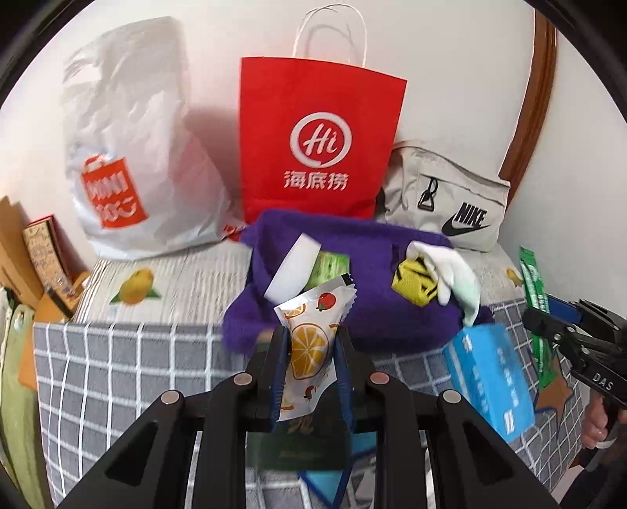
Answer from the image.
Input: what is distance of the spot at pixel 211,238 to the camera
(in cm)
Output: ~33.6 centimetres
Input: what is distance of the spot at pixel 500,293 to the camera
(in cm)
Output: ~36.6 centimetres
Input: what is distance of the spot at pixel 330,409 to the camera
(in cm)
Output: ~16.3 centimetres
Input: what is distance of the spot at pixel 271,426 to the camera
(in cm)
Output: ~6.3 centimetres
